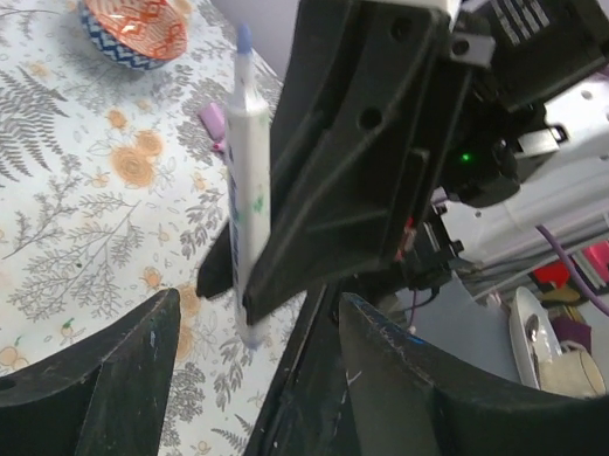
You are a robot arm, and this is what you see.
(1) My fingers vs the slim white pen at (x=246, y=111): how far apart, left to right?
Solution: 0.1 in to the left
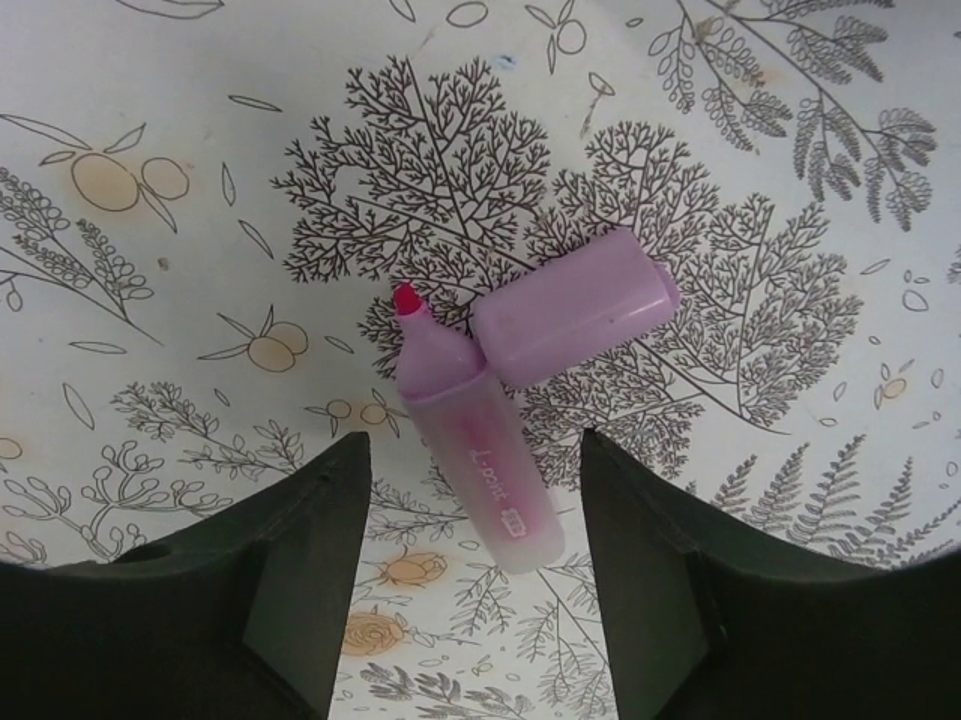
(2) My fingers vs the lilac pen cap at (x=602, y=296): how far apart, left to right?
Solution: 1.0 in to the right
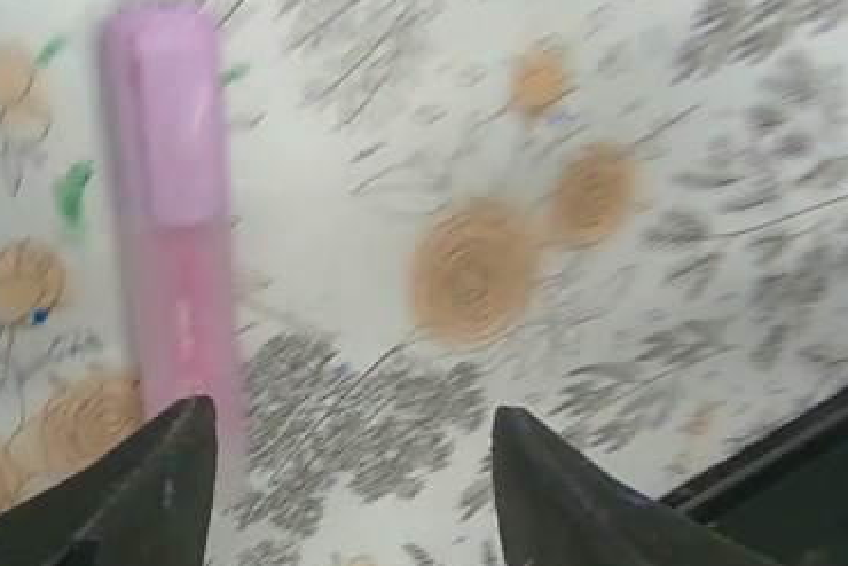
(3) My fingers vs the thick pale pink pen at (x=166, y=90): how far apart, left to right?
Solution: 1.6 in to the left
